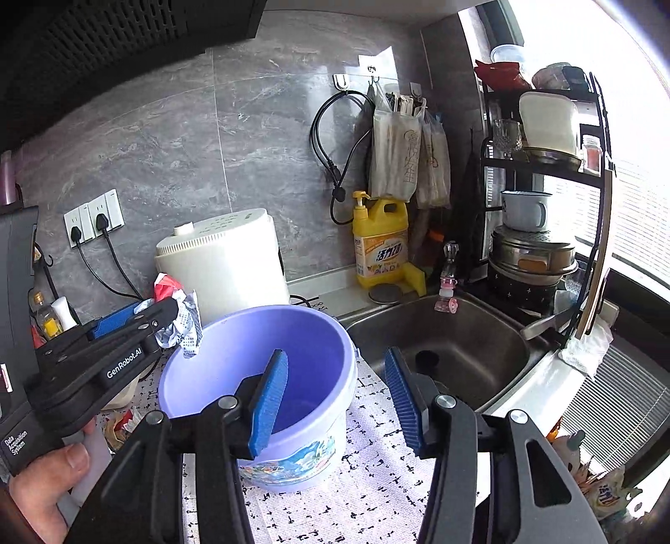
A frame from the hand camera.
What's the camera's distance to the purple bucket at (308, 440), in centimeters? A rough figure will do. approx. 16 cm
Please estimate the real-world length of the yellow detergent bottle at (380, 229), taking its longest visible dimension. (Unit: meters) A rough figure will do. approx. 0.21 m
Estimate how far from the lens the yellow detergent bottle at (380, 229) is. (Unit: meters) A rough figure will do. approx. 0.59 m
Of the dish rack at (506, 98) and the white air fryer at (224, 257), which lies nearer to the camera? the white air fryer
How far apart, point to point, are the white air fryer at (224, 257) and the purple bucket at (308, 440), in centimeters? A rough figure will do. approx. 26 cm
